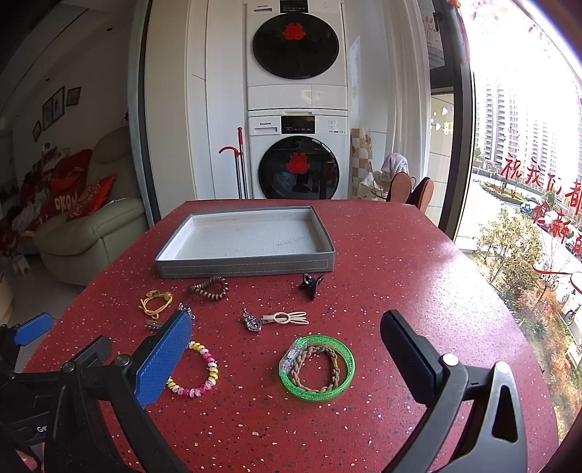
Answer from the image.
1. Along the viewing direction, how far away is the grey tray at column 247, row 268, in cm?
about 33.5 centimetres
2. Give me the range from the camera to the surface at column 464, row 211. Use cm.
about 87.4 centimetres
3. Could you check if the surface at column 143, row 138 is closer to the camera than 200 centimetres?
yes
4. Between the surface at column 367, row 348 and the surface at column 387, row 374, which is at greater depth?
the surface at column 367, row 348
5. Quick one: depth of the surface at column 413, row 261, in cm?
about 36.1 centimetres
